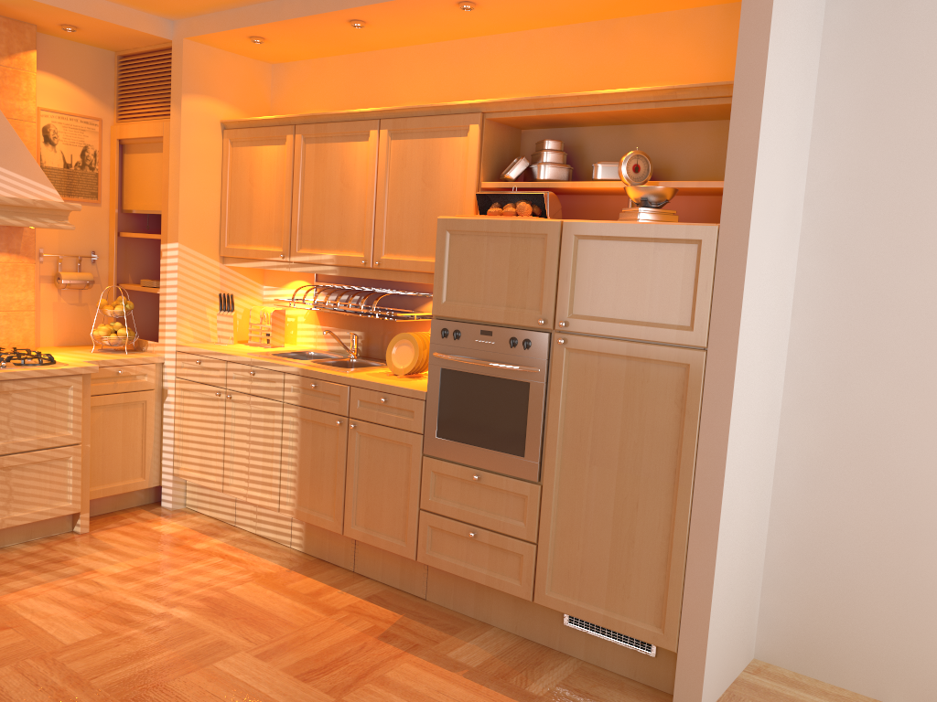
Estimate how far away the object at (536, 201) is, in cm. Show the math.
Endpoints: (476, 201), (561, 205)
True size: about 35.3 cm
Apparent size = sqrt((561 - 476)^2 + (205 - 201)^2) = 85 px
Focal length: about 810 px
Depth = focal length * true size / apparent size = 810 * 35.3 / 85 = 336.4 cm
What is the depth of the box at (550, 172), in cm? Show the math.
Endpoints: (523, 173), (572, 172)
True size: about 21.6 cm
Apparent size = sqrt((572 - 523)^2 + (173 - 172)^2) = 49 px
Depth = focal length * true size / apparent size = 810 * 21.6 / 49 = 357.1 cm
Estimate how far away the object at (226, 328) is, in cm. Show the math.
Endpoints: (226, 311), (226, 344)
True size: about 18.8 cm
Apparent size = 344 - 311 = 33 px
Depth = focal length * true size / apparent size = 810 * 18.8 / 33 = 461.5 cm
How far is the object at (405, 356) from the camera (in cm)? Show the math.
Endpoints: (402, 332), (402, 375)
True size: about 20.1 cm
Apparent size = 375 - 332 = 43 px
Depth = focal length * true size / apparent size = 810 * 20.1 / 43 = 378.6 cm
